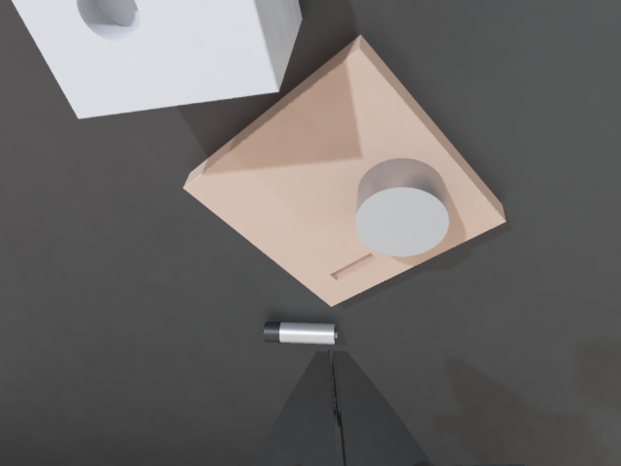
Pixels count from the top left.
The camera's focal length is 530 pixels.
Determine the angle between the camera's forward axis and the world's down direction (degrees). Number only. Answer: 44
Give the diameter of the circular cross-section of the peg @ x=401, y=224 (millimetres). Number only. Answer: 45
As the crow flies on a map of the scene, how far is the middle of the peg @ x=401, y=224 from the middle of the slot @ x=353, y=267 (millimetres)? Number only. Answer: 61
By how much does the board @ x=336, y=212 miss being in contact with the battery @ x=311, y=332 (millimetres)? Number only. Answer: 31
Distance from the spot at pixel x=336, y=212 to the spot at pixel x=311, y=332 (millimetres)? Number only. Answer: 115
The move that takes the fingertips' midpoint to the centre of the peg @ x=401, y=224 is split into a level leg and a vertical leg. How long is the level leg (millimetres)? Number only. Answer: 27
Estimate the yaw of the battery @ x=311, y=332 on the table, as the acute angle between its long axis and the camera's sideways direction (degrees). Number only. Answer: 5
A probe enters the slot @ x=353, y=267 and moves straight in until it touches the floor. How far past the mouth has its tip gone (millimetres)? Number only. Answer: 4
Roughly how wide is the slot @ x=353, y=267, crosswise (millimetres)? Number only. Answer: 7
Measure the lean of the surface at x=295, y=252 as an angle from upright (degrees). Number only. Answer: 90
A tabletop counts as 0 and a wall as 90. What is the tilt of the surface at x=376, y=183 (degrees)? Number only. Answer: 90
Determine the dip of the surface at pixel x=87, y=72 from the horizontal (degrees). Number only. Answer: 0
